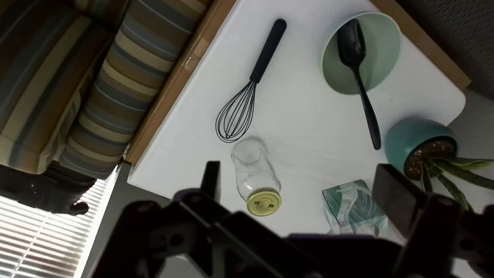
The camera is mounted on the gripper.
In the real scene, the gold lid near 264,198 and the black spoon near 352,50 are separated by 32 cm, point to point.
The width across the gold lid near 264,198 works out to 6 cm.
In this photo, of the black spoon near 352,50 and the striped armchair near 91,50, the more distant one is the striped armchair.
